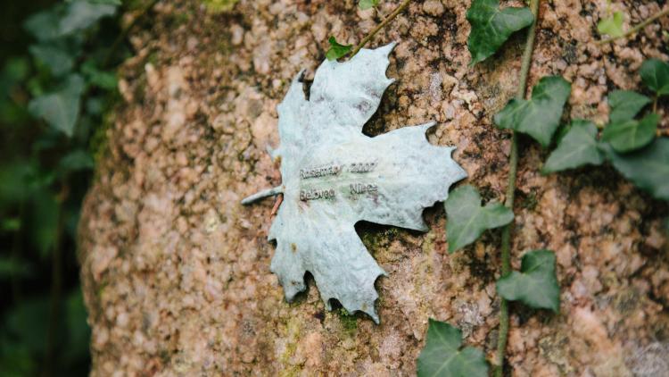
[INFO] point (103, 187) camera range: 60 cm
[INFO] the dark green ivy leaf at (537, 110) depth from viewpoint: 40 cm
[INFO] the maple leaf shape camera distance: 44 cm
[INFO] point (522, 50) distance from viewpoint: 43 cm
